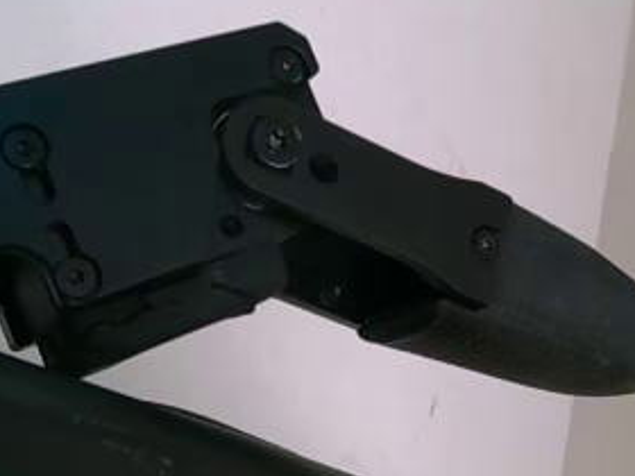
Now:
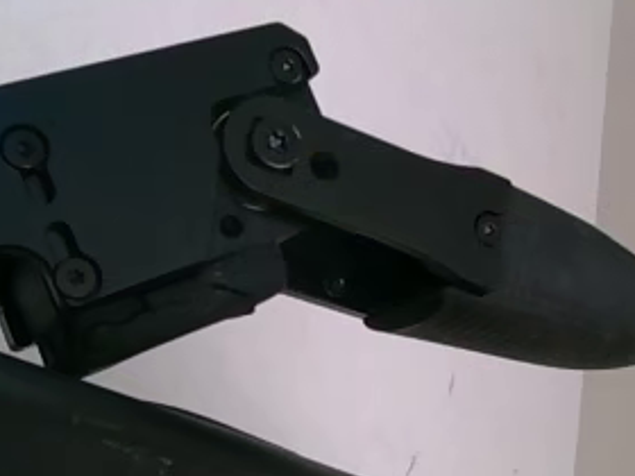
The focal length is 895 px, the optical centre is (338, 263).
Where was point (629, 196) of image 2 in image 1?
out of view
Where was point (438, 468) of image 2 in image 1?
out of view
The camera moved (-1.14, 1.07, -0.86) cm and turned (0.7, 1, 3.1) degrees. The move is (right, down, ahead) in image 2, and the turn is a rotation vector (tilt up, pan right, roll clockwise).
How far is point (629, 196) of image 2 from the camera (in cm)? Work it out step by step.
Match in image 1: out of view, so can't triangulate
Estimated depth ≈ 60.6 cm
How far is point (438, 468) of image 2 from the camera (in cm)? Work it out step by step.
Match in image 1: out of view, so can't triangulate
Estimated depth ≈ 40.4 cm
